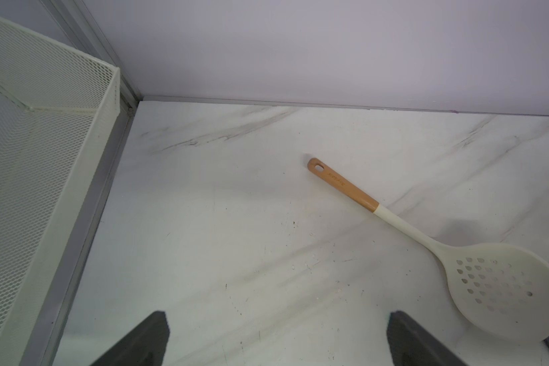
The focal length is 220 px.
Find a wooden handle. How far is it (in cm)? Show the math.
Position in the image: (327, 174)
Endpoints: (309, 161), (376, 209)
Span in the image = √((376 - 309)² + (209 - 161)²) = 82 px
Physical span ≈ 12.4 cm
Depth = focal length · physical span / span in the image = 220 · 12.4 / 82 = 33.3 cm
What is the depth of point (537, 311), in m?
0.269
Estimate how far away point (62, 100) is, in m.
0.236
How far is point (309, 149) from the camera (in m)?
0.399
